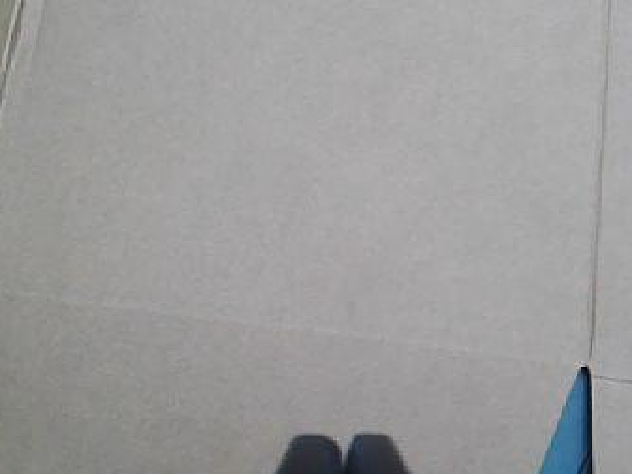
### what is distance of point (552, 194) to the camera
281 millimetres

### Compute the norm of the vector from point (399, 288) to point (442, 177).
38 millimetres

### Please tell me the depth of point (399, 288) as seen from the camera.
275 millimetres

